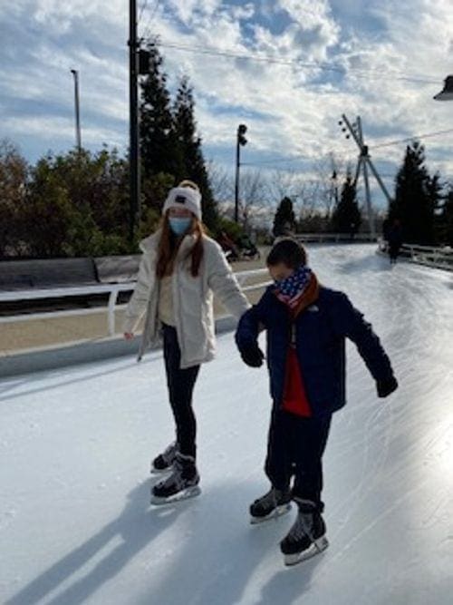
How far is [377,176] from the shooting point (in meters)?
48.8

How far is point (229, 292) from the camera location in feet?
10.4

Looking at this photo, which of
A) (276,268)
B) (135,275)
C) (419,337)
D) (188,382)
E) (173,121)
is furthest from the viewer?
(173,121)

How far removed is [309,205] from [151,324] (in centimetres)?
6573

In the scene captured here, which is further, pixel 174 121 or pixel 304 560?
pixel 174 121

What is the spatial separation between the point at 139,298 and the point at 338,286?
35.1 feet

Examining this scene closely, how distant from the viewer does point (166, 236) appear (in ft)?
10.4

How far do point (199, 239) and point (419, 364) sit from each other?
4177mm

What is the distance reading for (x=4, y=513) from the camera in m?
3.10

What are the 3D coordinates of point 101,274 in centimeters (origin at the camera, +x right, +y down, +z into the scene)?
(-204, -46, 950)

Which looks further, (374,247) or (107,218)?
(374,247)

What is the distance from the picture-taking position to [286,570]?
2.63 meters

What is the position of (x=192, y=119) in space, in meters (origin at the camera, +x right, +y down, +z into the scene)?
(-1.55, -8.36, 26.72)

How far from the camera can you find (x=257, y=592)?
2465 mm

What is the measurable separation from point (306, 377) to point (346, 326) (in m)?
0.31

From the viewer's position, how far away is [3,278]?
8227 mm

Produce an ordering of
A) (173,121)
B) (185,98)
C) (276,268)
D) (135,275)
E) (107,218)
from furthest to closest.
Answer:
(185,98)
(173,121)
(107,218)
(135,275)
(276,268)

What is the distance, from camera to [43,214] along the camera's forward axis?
11.1 meters

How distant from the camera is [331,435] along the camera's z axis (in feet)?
13.9

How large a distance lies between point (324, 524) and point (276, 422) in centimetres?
55

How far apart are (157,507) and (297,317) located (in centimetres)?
139

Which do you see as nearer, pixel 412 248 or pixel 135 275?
pixel 135 275

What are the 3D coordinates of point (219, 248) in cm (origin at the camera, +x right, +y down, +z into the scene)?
(-4, -30, 323)
